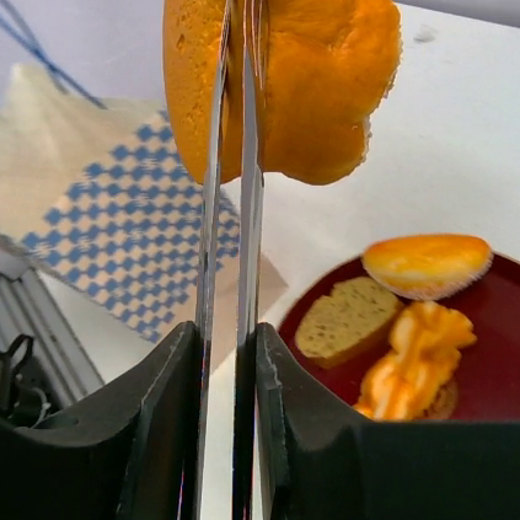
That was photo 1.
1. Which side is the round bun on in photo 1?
right
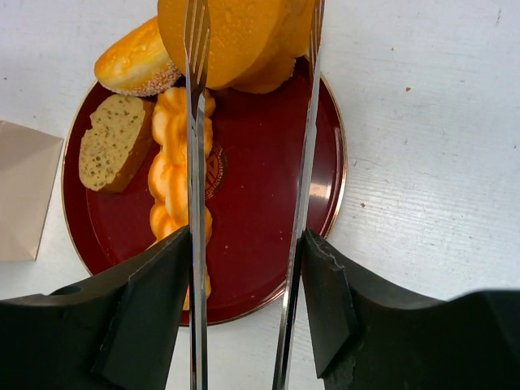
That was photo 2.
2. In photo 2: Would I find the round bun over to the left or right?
left
